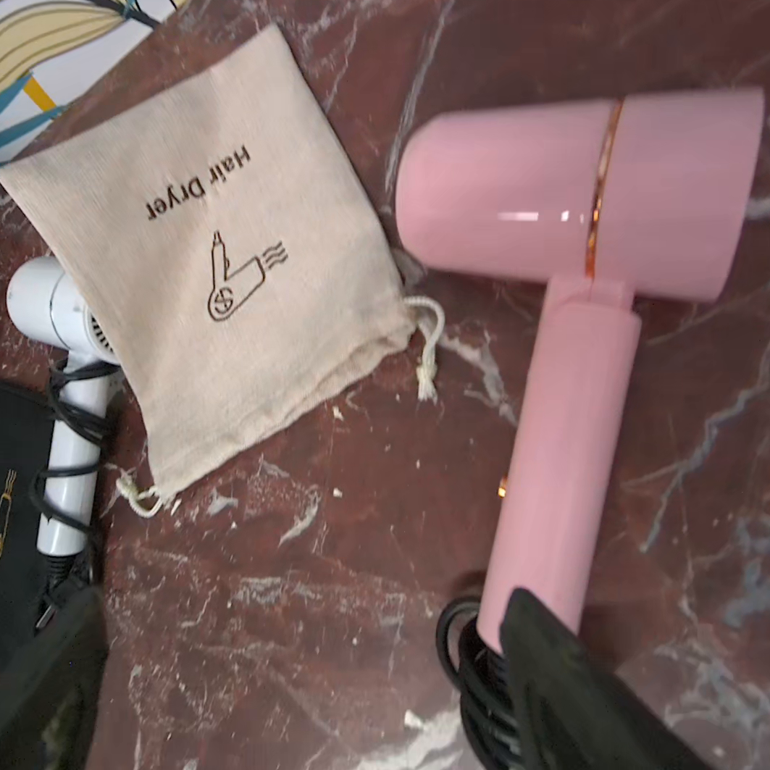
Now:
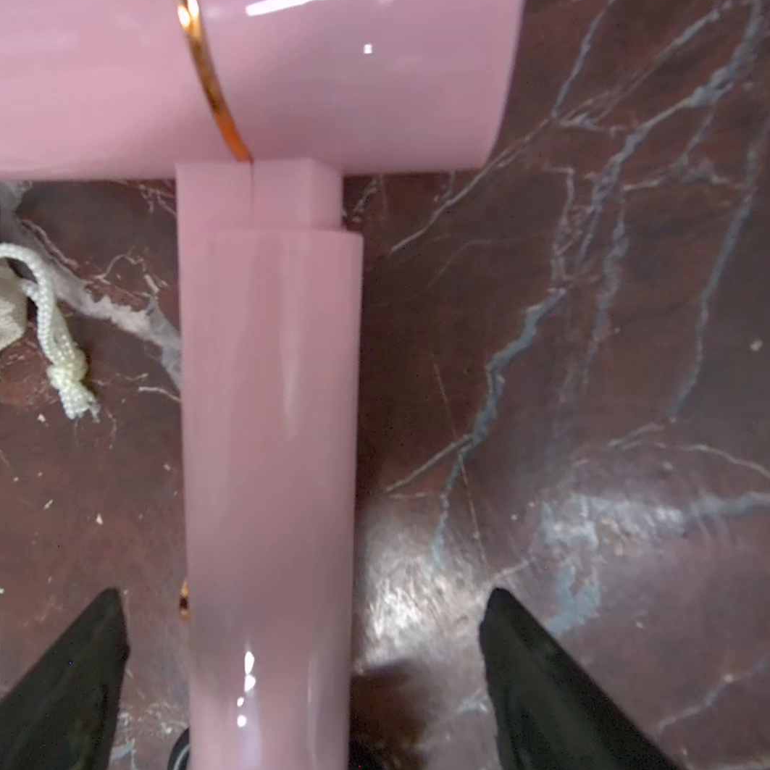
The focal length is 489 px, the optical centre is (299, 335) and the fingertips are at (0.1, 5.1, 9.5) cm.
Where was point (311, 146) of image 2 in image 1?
[625, 275]
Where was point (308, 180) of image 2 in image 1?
[621, 290]
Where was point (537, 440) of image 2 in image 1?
[738, 475]
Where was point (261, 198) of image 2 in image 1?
[593, 290]
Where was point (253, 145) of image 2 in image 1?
[597, 270]
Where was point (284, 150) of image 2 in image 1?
[611, 275]
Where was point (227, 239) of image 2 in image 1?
[574, 303]
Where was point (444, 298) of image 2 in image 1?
[680, 376]
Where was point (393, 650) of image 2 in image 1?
[609, 595]
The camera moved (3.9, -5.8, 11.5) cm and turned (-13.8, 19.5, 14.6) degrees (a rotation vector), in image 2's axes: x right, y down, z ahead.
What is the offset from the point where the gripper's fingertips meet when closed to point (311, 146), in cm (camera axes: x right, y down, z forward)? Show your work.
Same point in image 1: (625, 275)
Lens distortion: small
Without the rotation = (625, 275) rotated by (13.8, -19.5, -14.6) degrees = (401, 111)
Disparity in x = 401 - 311 = 90 px
Pixels from centre = 401 - 299 = 102 px
Depth = (focal length * move right - pixels from centre * move ahead) / disparity = (489 * 3.9 - 102 * 11.5) / 90 = (1907.1 - 1173) / 90 = 734.1 / 90 = 8.2 cm
Right of the camera ≈ 0.2 cm
Down from the camera ≈ -3.0 cm
Offset = (right, down, depth) - fingertips = (0.2, -3.0, 8.2) - (0.1, 5.1, 9.5) = (0.1, -8.1, -1.3) cm
Is that point where the fingertips would close? no
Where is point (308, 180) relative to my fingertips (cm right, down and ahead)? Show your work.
Same point in image 1: (621, 290)
Lens distortion: small
Without the rotation = (621, 290) rotated by (13.8, -19.5, -14.6) degrees = (400, 126)
Disparity in x = 400 - 308 = 92 px
Pixels from centre = 400 - 299 = 101 px
Depth = (focal length * move right - pixels from centre * move ahead) / disparity = (489 * 3.9 - 101 * 11.5) / 92 = (1907.1 - 1161.5) / 92 = 745.6 / 92 = 8.1 cm
Right of the camera ≈ 0.2 cm
Down from the camera ≈ -2.4 cm
Offset = (right, down, depth) - fingertips = (0.2, -2.4, 8.1) - (0.1, 5.1, 9.5) = (0.1, -7.5, -1.4) cm
Is that point where the fingertips would close? no
